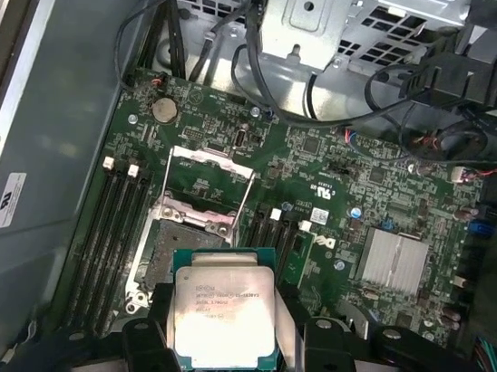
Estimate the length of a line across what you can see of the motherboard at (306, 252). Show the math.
Real size ≈ 30.9 cm
Edges: (88, 193), (459, 294)
Apparent size = √((459 - 88)² + (294 - 193)²) = 385 px
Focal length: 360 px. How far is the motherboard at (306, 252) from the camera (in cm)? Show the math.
Depth = focal length × real size / apparent size = 360 × 30.9 / 385 = 28.9 cm
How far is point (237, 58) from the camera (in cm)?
24.9
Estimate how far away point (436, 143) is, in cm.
28.5
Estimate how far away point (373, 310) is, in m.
0.284
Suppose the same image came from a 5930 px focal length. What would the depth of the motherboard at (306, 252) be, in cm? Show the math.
Depth = focal length × real size / apparent size = 5930 × 30.9 / 385 = 475.9 cm
